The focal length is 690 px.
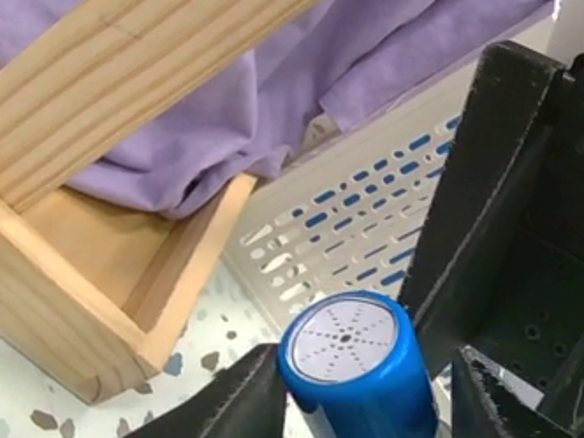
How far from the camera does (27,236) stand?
316mm

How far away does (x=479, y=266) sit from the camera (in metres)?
0.186

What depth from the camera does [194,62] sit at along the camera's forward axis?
0.262 meters

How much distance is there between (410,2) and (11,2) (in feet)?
0.809

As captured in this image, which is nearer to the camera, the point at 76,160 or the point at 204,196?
the point at 76,160

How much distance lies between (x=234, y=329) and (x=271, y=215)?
8.2cm

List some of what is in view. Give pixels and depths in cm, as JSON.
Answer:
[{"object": "blue-capped stamp", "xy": [359, 380], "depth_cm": 12.6}, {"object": "wooden rack", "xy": [43, 266], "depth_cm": 31.4}]

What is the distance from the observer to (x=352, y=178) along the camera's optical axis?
447 millimetres

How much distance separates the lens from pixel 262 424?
0.328 ft

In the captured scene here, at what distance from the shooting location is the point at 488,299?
0.208m

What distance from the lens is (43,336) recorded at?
336 mm

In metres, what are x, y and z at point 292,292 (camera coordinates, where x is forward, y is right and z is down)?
(0.500, 0.002, 0.054)

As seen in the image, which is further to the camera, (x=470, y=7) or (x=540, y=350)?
(x=470, y=7)

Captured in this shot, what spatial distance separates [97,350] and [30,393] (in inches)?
1.54

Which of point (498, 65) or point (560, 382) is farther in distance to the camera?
point (498, 65)

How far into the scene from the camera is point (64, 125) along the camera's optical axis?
28.9 cm

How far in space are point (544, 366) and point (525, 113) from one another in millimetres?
83

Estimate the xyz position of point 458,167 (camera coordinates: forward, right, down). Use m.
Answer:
(0.182, 0.045, -0.014)
